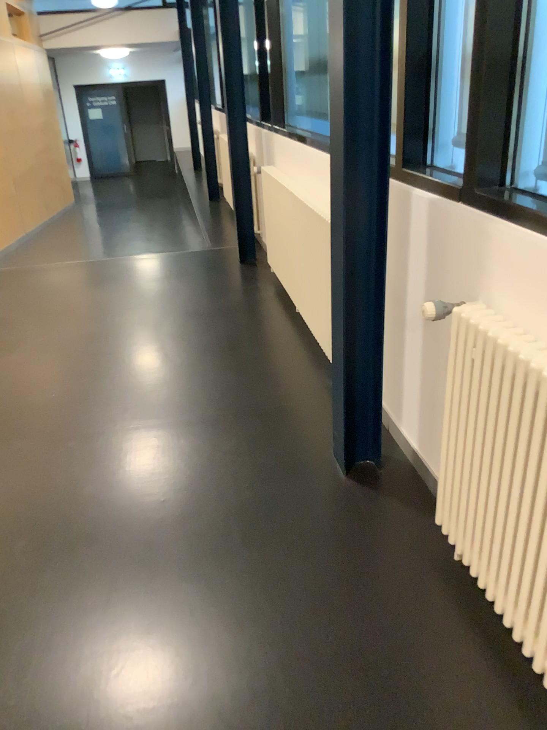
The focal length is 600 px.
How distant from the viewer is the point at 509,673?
1565 mm

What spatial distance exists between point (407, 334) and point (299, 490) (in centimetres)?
73

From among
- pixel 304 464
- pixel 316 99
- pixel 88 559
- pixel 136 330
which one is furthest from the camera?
pixel 316 99

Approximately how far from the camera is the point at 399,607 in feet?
5.82

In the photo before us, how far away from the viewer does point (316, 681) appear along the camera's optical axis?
1564mm

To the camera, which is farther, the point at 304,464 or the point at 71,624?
the point at 304,464

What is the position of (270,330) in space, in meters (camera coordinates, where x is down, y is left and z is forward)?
(-0.16, 0.01, 3.78)

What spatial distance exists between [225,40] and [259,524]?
3.97 m

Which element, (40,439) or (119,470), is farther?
(40,439)

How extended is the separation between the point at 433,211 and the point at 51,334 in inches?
110

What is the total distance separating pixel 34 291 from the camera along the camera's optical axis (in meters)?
4.79

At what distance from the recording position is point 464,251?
177cm

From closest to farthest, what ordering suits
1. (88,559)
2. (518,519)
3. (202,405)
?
1. (518,519)
2. (88,559)
3. (202,405)

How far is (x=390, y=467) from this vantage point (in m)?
2.39

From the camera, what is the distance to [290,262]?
12.6 feet

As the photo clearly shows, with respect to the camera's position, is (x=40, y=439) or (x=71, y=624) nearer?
(x=71, y=624)

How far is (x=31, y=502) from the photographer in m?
2.32

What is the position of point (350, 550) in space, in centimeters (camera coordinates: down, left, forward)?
(64, -26, 200)

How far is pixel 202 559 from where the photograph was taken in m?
2.01

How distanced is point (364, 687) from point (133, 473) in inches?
50.1

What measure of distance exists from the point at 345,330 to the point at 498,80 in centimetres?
93

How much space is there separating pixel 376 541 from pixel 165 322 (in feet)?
7.85

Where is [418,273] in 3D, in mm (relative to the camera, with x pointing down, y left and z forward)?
(-295, -520, 2139)
